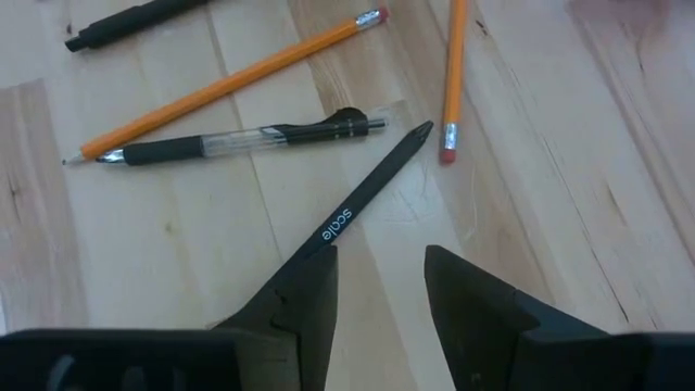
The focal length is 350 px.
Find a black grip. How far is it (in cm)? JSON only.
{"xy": [181, 148], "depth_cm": 17.3}
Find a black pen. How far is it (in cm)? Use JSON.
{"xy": [337, 223], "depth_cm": 16.8}
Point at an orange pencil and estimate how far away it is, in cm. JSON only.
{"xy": [223, 87], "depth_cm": 18.4}
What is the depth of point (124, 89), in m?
0.186
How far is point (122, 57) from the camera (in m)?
0.190
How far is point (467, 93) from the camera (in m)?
0.191
